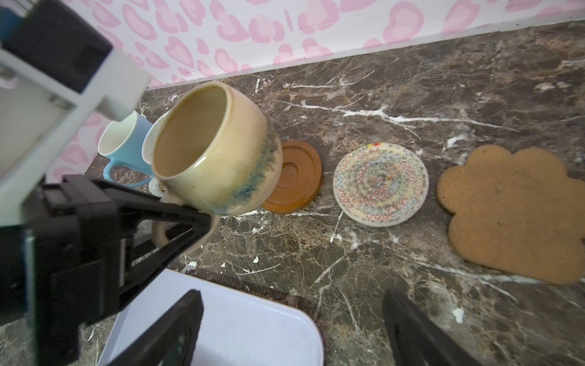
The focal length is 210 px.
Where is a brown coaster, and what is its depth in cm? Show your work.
Pixel: (297, 177)
Edges: (285, 214), (308, 143)
Span in pixels = sqrt((308 - 285)^2 + (214 - 143)^2) = 75 px
True span ≈ 10.2 cm
Depth = focal length * true span / span in pixels = 210 * 10.2 / 75 = 28.6 cm
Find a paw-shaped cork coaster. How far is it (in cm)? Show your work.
Pixel: (509, 212)
Edges: (510, 152), (510, 272)
Span in pixels = 272 - 152 = 120 px
True span ≈ 11.2 cm
Depth = focal length * true span / span in pixels = 210 * 11.2 / 120 = 19.6 cm
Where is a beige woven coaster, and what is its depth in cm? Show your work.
Pixel: (380, 183)
Edges: (380, 142), (380, 227)
Span in pixels = 227 - 142 = 85 px
True span ≈ 10.4 cm
Depth = focal length * true span / span in pixels = 210 * 10.4 / 85 = 25.7 cm
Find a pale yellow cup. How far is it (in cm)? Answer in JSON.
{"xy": [215, 151], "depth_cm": 13.6}
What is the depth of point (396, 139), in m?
0.270
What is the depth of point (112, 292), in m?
0.108
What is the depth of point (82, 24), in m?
0.093
